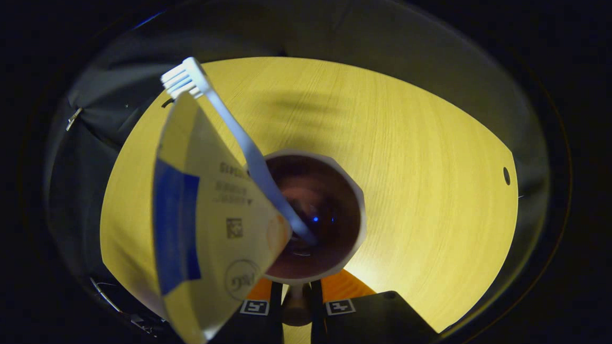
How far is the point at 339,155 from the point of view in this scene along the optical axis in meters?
0.218

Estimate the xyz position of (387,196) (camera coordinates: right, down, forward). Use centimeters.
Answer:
(10.7, 3.5, 20.1)

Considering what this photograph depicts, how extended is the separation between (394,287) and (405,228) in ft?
0.331

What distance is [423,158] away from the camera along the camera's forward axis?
21.9 centimetres

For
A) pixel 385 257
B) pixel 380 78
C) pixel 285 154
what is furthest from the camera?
pixel 380 78

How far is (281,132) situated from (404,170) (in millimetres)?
185

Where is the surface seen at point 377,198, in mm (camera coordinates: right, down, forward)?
(93, 38, 200)

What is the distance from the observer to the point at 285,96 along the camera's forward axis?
0.823 ft

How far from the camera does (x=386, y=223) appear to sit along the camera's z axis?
19.0cm

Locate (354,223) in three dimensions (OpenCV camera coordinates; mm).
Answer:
(27, 32, 87)

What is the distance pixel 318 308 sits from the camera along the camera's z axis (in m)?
0.056

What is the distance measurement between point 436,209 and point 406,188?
7.2cm

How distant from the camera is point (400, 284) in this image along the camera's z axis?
160 millimetres

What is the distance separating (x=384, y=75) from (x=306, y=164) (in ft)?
1.100

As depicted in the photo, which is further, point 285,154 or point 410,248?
point 410,248

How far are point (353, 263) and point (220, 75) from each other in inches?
18.12

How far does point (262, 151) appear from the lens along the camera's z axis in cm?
22.0

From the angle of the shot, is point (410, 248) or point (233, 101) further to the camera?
point (233, 101)

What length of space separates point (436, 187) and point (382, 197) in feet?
0.353

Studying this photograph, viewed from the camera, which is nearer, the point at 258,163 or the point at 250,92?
the point at 258,163

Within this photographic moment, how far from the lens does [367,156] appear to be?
0.713 ft

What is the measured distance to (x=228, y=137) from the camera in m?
0.227

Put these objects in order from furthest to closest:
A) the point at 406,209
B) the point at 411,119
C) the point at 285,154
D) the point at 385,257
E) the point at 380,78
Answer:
the point at 380,78, the point at 411,119, the point at 406,209, the point at 385,257, the point at 285,154
